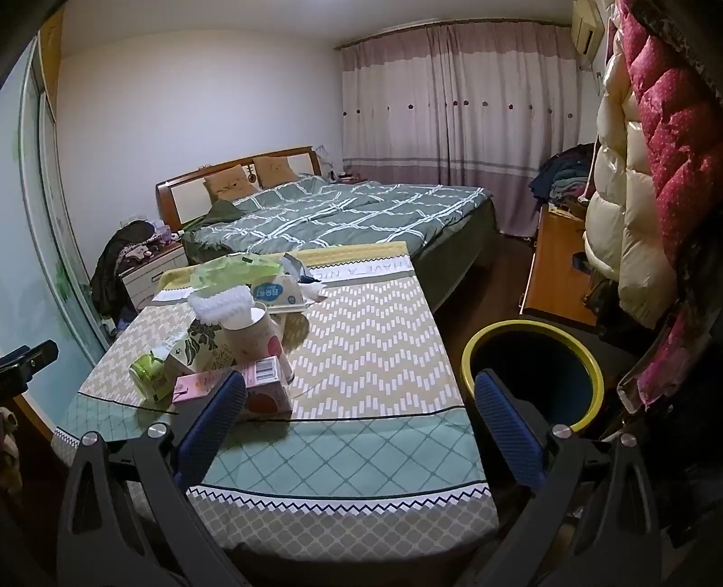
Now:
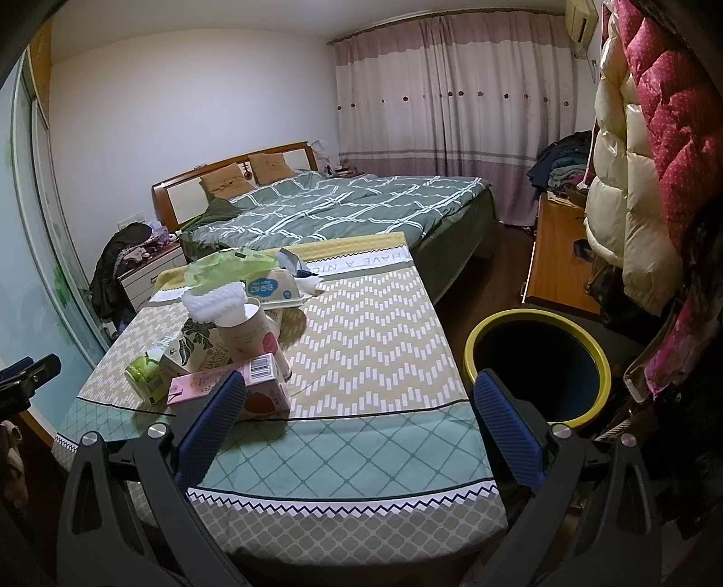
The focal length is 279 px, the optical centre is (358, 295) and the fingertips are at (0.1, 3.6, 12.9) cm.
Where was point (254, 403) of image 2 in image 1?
[257, 404]
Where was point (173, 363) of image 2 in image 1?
[179, 362]
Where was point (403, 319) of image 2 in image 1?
[403, 326]
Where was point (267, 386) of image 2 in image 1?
[271, 388]
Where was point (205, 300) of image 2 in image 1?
[212, 302]
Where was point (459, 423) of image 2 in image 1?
[454, 428]
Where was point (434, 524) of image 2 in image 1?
[428, 523]
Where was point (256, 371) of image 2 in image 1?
[261, 373]
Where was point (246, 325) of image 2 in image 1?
[253, 328]
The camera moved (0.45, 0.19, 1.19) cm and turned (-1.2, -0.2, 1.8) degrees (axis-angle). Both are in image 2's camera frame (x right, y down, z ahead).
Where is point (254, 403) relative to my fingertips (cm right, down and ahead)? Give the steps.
Same point in image 1: (257, 404)
Lens distortion: too large to triangulate
Depth: about 24.0 cm
Right of the camera: about -10.0 cm
Down from the camera: about 10.4 cm
Offset = (right, down, depth) - fingertips = (-10.0, 10.4, 24.0) - (0.1, 3.6, 12.9) = (-10.1, 6.8, 11.1) cm
Between the fingers? no
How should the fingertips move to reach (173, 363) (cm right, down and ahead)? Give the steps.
Same point in image 1: (179, 362)
Lens distortion: too large to triangulate
Depth: about 24.8 cm
Right of the camera: about -20.1 cm
Down from the camera: about 7.4 cm
Offset = (right, down, depth) - fingertips = (-20.1, 7.4, 24.8) - (0.1, 3.6, 12.9) = (-20.2, 3.8, 11.9) cm
Between the fingers? no
